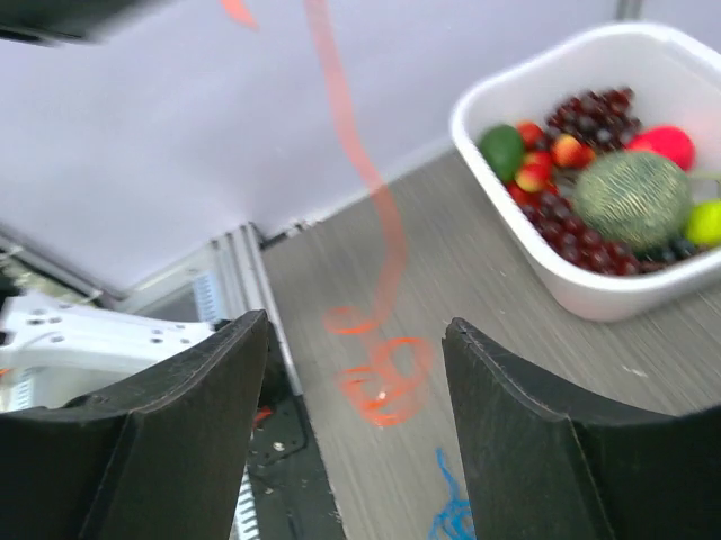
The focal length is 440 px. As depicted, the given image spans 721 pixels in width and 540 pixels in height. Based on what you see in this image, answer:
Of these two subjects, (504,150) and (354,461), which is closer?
(354,461)

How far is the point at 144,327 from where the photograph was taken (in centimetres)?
45.0

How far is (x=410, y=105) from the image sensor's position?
72.4cm

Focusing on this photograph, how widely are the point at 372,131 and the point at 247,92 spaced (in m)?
0.217

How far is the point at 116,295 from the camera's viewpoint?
79.7 cm

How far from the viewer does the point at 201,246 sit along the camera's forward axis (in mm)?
800

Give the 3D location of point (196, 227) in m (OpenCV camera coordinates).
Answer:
(-0.287, -0.072, 0.762)

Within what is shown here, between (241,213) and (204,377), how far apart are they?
71.5 centimetres

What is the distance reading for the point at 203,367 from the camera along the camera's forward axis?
0.313ft

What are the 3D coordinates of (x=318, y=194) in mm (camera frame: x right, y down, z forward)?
(-80, -137, 803)

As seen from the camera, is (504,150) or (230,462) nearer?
(230,462)

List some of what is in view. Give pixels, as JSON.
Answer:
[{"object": "hanging orange cable", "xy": [381, 376]}]

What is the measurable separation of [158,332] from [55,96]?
0.329 meters

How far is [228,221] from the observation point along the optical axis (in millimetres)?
776

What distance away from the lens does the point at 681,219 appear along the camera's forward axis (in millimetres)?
465

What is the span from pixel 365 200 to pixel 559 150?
30.1 cm

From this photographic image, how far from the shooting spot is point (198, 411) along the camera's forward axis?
89 mm

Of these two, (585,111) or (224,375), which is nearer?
(224,375)
